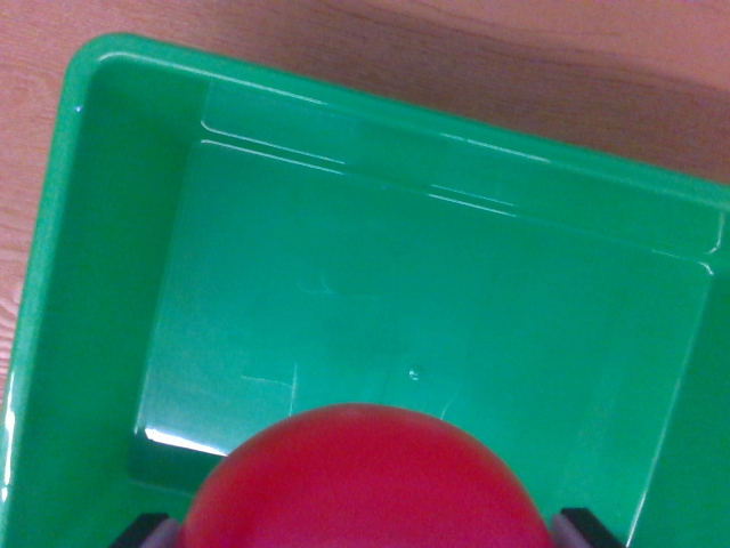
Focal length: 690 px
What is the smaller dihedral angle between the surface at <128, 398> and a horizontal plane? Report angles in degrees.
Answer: around 74°
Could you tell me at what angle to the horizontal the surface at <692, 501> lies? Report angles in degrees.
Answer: around 82°
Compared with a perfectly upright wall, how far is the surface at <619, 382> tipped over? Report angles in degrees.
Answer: around 90°
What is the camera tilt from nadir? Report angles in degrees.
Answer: around 7°
